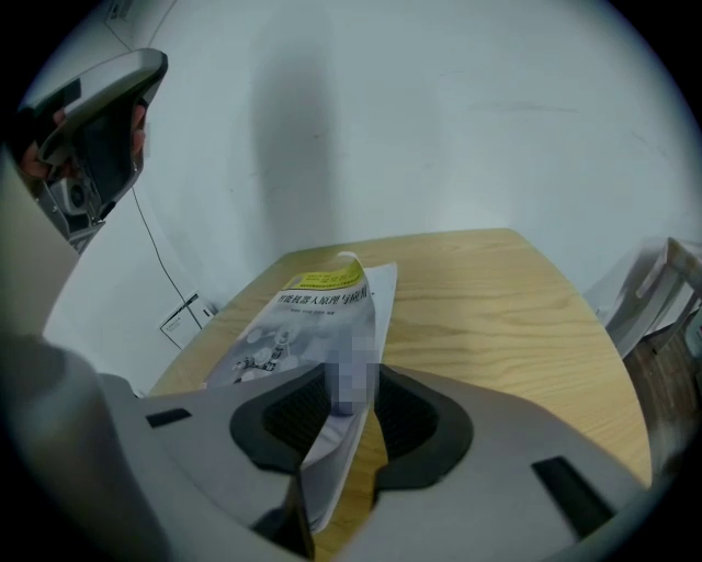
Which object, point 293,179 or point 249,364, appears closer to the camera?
point 249,364

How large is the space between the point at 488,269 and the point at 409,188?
0.702 feet

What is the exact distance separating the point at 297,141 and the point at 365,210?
223mm

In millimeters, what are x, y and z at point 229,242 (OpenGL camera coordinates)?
(-479, 146, -549)

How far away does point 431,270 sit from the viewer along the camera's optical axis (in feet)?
0.73

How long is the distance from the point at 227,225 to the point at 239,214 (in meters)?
0.10

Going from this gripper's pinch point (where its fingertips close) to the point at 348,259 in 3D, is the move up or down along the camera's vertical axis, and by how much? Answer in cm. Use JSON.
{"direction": "up", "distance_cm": 9.3}

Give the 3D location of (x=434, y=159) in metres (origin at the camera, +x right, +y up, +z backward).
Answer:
(0.152, 0.224, -0.251)

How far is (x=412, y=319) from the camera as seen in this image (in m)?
0.16

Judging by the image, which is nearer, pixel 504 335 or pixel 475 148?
pixel 504 335

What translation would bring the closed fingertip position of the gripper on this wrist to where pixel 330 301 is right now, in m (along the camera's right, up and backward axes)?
(-0.022, 0.025, -0.104)

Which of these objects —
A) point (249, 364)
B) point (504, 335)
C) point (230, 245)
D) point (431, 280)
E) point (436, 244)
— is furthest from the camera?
point (230, 245)

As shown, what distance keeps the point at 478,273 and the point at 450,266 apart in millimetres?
42

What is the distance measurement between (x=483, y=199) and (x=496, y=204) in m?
0.03

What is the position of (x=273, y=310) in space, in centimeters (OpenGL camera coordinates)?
(-11.7, -4.5, -22.9)

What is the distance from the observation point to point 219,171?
1.254 feet

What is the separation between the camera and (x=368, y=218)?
1.197 ft

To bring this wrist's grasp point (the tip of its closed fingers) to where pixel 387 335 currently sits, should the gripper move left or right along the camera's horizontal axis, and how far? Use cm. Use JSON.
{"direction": "right", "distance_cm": 4.1}

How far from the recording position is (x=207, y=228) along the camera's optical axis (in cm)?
54.4

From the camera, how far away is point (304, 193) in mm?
370

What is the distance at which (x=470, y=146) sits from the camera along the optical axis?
8.44 inches

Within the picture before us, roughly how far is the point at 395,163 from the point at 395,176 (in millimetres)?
26

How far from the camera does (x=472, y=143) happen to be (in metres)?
0.21

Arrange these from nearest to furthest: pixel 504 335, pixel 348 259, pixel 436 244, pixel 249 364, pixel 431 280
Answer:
pixel 504 335 → pixel 249 364 → pixel 431 280 → pixel 436 244 → pixel 348 259

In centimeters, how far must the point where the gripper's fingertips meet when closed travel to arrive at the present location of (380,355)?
5.0

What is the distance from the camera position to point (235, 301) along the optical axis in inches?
12.94
